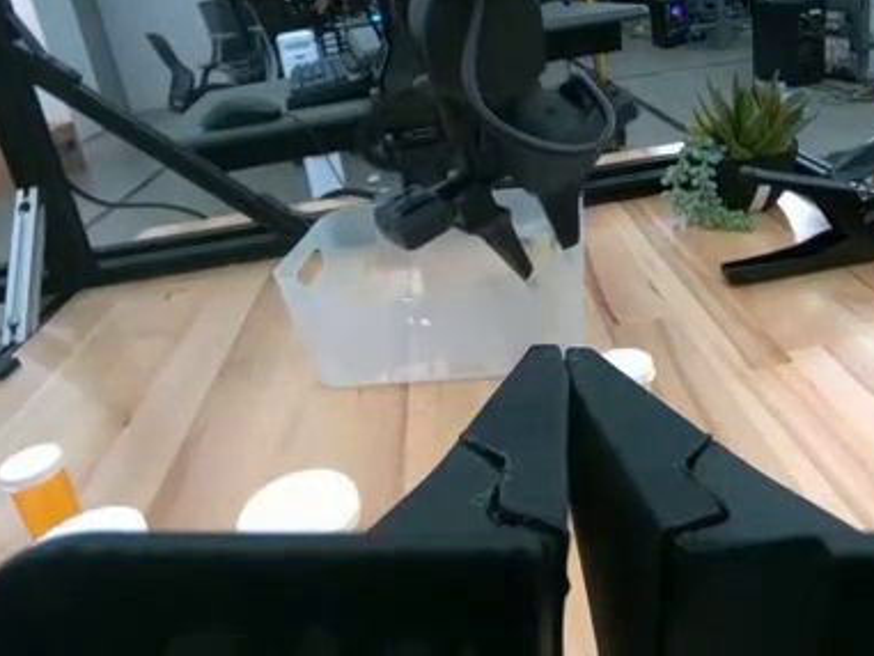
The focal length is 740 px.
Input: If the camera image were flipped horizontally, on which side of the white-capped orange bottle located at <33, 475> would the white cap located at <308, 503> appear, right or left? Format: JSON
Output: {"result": "left"}
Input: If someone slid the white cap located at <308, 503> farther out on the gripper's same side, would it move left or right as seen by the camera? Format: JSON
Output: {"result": "left"}
